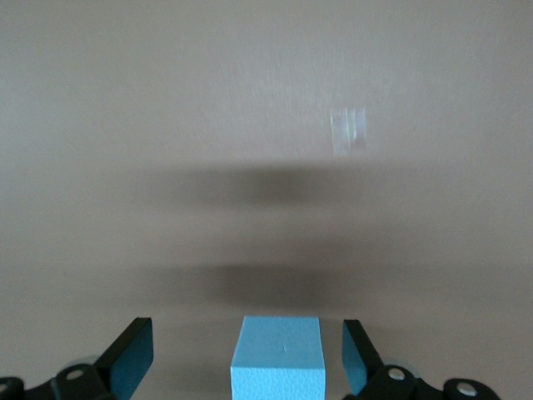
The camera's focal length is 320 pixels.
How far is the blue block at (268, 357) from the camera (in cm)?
18.6
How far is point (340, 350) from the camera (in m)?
0.260
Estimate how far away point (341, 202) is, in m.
0.233
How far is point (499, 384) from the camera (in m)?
0.256
